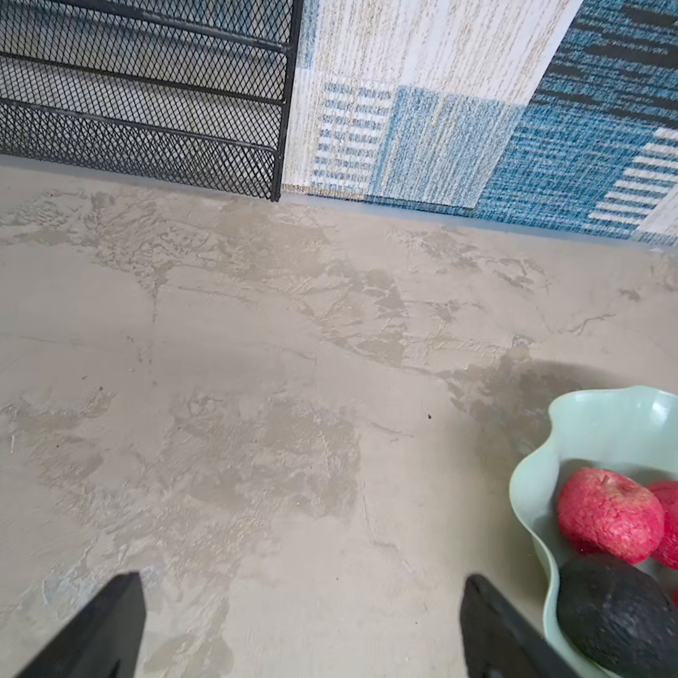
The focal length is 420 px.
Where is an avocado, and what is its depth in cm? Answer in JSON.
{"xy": [620, 618], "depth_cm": 22.0}
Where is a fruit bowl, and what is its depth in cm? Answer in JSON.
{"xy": [641, 432], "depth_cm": 30.6}
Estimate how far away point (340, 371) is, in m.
0.347
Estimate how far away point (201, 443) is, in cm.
30.2
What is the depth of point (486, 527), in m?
0.298
